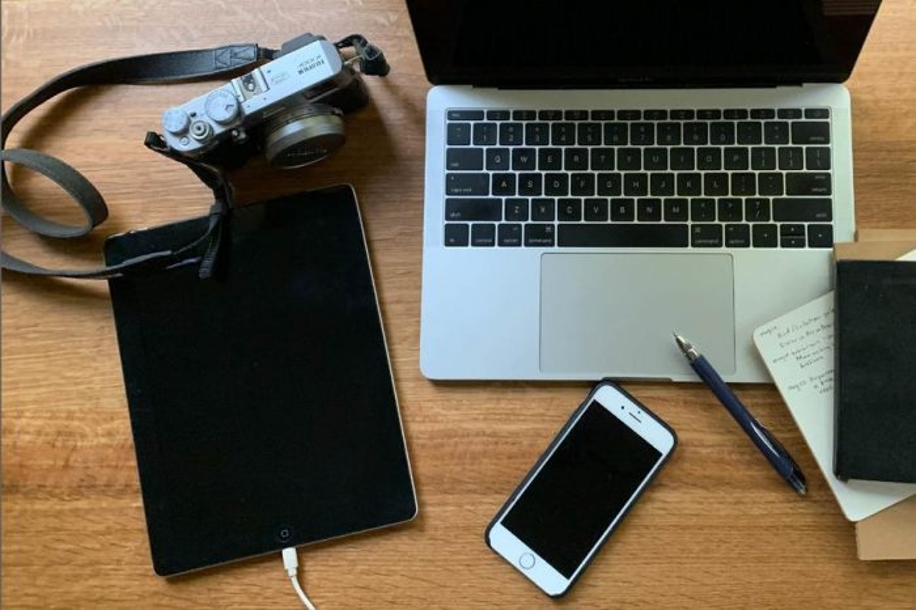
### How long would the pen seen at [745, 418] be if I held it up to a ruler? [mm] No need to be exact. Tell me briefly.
136 millimeters or so.

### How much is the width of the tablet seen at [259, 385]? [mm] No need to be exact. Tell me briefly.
Looks like 185 millimeters.

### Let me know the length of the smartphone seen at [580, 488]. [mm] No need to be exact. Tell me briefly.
About 137 millimeters.

